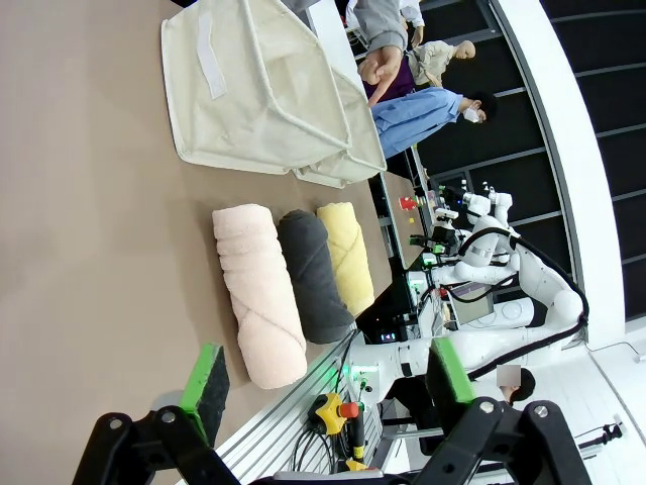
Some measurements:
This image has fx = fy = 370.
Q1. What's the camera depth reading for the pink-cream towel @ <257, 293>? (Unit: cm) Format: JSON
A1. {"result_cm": 39.7}

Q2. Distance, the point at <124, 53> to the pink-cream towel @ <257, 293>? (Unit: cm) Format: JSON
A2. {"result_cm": 32.1}

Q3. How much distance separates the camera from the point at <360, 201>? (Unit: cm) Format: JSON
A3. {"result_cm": 107.6}

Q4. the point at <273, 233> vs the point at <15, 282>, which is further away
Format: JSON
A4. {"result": "point at <273, 233>"}

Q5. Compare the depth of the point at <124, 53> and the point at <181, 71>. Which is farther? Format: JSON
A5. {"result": "point at <181, 71>"}

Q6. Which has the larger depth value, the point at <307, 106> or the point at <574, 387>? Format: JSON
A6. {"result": "point at <574, 387>"}

